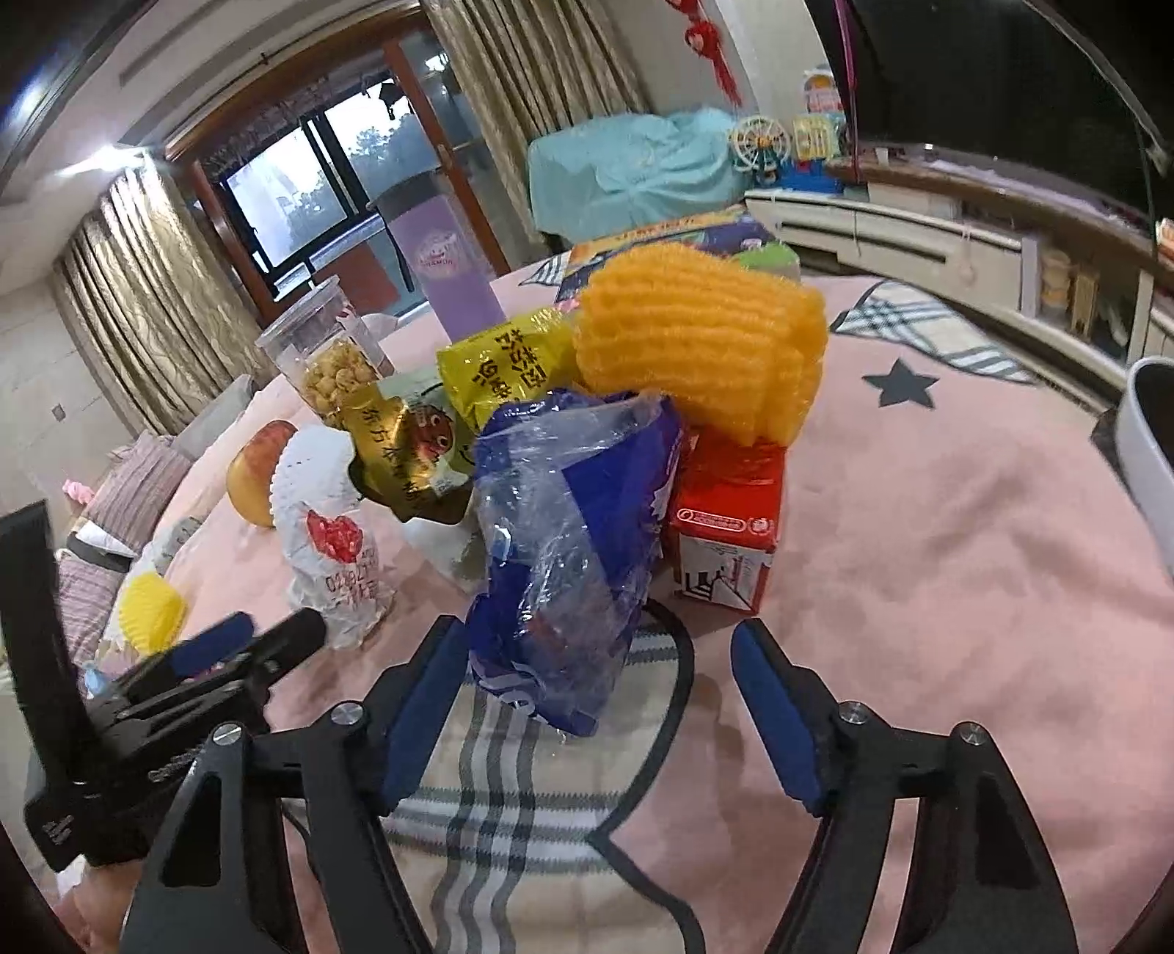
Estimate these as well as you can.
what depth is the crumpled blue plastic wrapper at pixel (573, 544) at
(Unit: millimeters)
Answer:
110
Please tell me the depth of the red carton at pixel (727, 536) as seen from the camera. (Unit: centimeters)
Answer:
12.4
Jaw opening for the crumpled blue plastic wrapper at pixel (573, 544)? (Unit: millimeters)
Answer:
46
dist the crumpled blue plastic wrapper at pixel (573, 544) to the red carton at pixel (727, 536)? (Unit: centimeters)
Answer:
4.5
